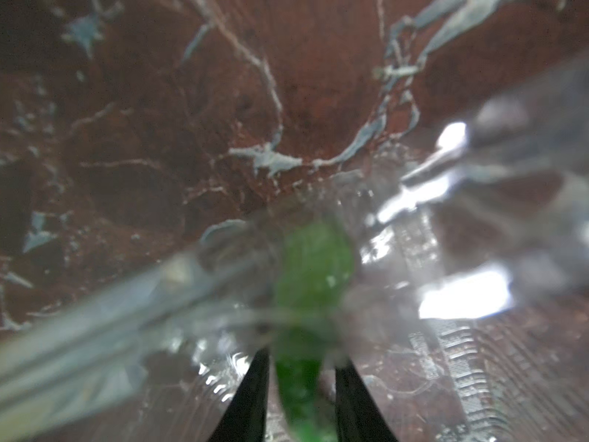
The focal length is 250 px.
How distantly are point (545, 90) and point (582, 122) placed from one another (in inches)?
0.55

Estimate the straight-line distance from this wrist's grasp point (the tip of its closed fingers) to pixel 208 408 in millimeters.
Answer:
48

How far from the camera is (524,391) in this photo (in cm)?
9.9

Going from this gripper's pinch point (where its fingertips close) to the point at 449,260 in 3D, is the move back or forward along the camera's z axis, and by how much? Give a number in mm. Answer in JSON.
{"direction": "back", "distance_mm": 17}

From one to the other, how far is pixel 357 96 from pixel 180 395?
12.4 centimetres

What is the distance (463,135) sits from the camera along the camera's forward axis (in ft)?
0.210

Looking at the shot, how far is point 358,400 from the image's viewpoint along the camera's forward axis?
0.068 meters

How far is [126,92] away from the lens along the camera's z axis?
0.064 meters

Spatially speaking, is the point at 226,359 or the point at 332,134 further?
the point at 226,359

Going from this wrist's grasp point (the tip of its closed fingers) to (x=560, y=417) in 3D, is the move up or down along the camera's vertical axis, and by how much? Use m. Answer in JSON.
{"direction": "down", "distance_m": 0.030}

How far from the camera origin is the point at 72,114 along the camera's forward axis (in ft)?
0.220

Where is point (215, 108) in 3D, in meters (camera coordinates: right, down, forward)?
(-0.020, -0.027, 0.065)

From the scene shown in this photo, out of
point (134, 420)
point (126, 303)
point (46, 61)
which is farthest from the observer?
point (134, 420)

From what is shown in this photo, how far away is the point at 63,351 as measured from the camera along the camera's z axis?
3.82 inches

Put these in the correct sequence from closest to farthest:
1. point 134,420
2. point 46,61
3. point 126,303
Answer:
point 46,61
point 126,303
point 134,420

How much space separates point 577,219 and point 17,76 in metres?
0.158

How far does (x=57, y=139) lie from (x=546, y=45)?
0.126m

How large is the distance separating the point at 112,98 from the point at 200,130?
23 mm

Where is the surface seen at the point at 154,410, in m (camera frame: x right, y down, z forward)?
(-0.061, 0.078, 0.110)

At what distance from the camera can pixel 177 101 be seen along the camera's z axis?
64 mm

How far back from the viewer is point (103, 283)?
0.287ft

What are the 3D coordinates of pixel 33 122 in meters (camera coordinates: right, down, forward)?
(-0.070, -0.025, 0.068)

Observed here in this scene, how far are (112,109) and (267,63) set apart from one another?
0.042 m

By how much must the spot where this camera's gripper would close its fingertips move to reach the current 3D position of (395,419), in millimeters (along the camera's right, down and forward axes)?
(43, 33, 14)

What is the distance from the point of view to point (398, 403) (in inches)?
4.13

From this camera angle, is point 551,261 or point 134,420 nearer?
point 551,261
